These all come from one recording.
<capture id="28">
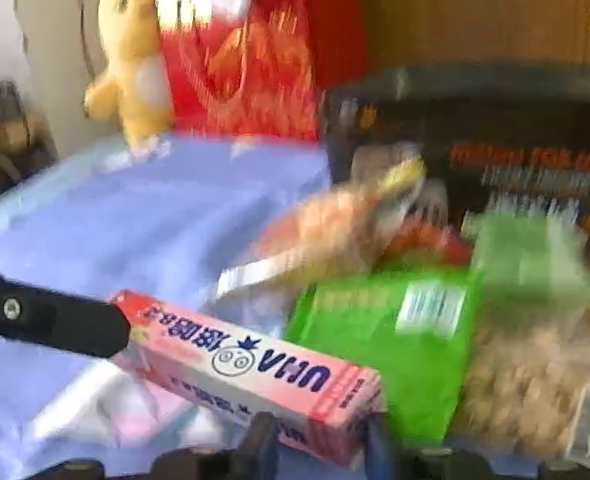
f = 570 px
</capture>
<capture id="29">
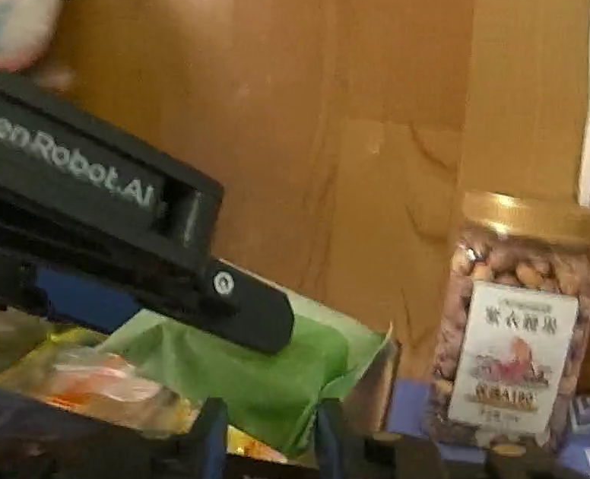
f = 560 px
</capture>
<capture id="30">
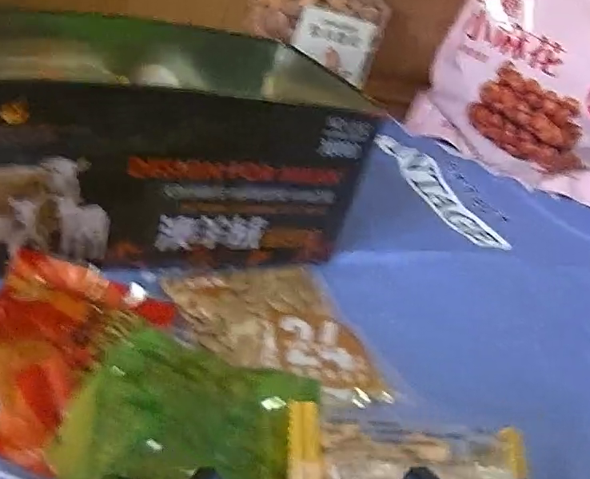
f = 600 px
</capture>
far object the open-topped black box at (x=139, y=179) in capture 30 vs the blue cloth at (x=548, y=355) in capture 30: the blue cloth
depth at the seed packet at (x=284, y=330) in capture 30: 239 mm
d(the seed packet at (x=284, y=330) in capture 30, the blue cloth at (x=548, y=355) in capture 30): 165 mm
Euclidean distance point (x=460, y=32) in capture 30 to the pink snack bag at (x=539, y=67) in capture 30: 84 mm
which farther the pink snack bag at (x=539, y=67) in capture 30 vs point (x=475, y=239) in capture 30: the pink snack bag at (x=539, y=67) in capture 30
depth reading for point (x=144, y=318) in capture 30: 224 mm
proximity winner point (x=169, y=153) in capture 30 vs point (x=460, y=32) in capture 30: point (x=169, y=153) in capture 30
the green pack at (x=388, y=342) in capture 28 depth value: 199 mm
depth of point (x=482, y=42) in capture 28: 537 mm
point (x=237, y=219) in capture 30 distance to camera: 265 mm
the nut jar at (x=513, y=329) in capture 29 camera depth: 302 mm
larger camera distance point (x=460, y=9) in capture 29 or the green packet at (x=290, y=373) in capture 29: point (x=460, y=9) in capture 29
